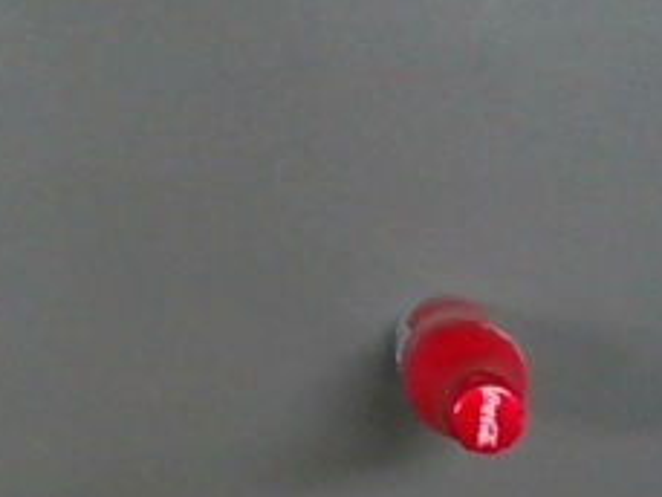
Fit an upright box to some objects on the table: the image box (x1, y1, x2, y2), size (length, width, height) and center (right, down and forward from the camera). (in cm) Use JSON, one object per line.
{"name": "red bottle", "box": [396, 298, 526, 454], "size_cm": [4.9, 4.7, 15.5], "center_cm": [5.7, 5.2, 50.9]}

